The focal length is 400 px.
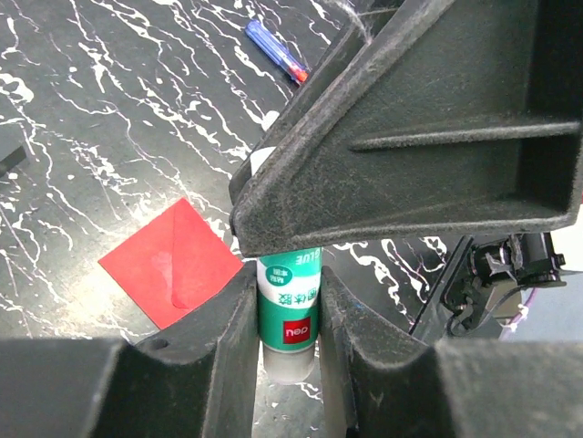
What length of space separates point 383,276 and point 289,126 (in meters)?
0.443

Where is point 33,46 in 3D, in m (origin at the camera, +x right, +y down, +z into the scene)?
(-0.276, -0.184, 0.419)

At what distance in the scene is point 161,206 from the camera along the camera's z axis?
428mm

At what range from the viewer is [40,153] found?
0.392m

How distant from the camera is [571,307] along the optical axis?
671 millimetres

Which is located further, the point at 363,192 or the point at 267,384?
the point at 267,384

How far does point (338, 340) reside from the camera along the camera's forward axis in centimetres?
8.1

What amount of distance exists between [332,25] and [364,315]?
2.045ft

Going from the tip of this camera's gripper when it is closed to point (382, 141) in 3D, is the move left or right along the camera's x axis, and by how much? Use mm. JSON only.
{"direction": "right", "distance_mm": 21}

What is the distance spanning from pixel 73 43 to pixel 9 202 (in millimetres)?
194

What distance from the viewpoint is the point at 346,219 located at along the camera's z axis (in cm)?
9.6

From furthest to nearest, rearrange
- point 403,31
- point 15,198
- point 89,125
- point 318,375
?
point 318,375, point 89,125, point 15,198, point 403,31

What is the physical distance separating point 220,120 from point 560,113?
1.445ft

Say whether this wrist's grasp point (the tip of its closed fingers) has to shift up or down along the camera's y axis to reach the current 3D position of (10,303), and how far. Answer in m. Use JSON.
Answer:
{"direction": "down", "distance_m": 0.056}

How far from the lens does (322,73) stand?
0.356 feet

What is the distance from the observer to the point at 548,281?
0.489 metres

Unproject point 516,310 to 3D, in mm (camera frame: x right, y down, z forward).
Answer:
(351, 143, 605)

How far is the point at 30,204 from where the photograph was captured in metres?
0.375

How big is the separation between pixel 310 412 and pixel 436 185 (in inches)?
15.79

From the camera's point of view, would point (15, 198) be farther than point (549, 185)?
Yes

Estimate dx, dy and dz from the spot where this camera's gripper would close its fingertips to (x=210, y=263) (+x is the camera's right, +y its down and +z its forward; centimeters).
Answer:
(-8.6, 2.9, 28.0)

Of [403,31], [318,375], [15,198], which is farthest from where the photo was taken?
[318,375]

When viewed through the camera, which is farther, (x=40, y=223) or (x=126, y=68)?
(x=126, y=68)

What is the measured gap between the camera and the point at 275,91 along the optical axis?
21.13 inches

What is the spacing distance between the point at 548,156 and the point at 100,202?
0.403 metres

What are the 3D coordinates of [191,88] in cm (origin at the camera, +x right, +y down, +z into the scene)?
(-12.2, -15.9, 48.4)

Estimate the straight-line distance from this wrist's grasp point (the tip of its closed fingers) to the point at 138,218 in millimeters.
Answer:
310
